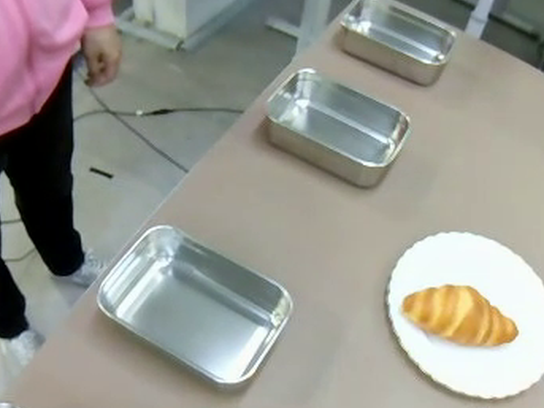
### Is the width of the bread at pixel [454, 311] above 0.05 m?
yes

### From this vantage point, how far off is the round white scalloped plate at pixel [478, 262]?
0.699 m

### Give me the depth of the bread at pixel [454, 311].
0.625 m

